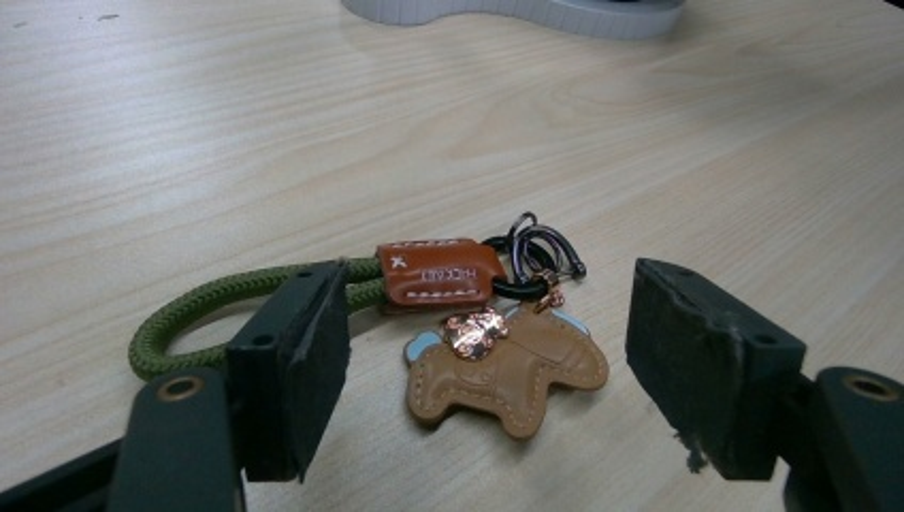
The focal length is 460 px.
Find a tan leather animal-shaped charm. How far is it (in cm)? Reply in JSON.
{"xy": [546, 355], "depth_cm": 13.3}
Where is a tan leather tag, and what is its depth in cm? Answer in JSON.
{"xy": [440, 272], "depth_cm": 13.8}
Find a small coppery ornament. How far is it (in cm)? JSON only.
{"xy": [472, 329], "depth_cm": 13.5}
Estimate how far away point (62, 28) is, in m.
0.203
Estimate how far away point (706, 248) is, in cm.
18.2
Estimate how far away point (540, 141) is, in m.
0.208
